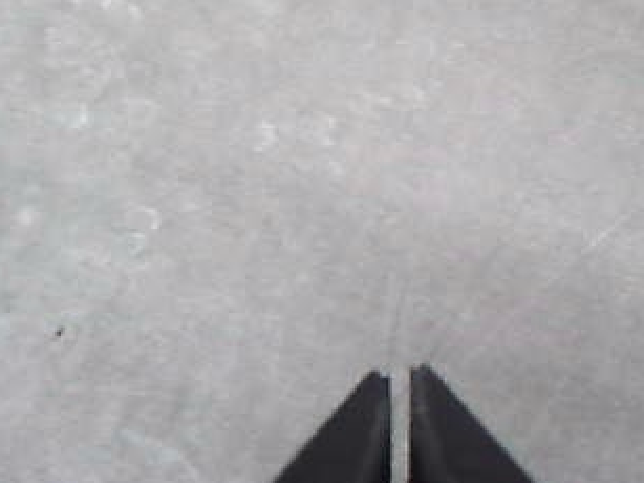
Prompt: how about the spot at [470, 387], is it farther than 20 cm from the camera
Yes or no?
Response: Yes.

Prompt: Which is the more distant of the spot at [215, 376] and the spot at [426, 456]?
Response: spot at [215, 376]

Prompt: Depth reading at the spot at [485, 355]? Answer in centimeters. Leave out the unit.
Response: 38.0

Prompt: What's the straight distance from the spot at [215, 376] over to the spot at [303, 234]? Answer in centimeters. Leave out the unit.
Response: 7.0

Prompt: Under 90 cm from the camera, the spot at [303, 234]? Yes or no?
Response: Yes.

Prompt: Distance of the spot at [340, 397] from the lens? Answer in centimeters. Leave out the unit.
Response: 37.4

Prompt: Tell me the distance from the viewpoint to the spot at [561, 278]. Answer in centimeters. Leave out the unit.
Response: 39.4

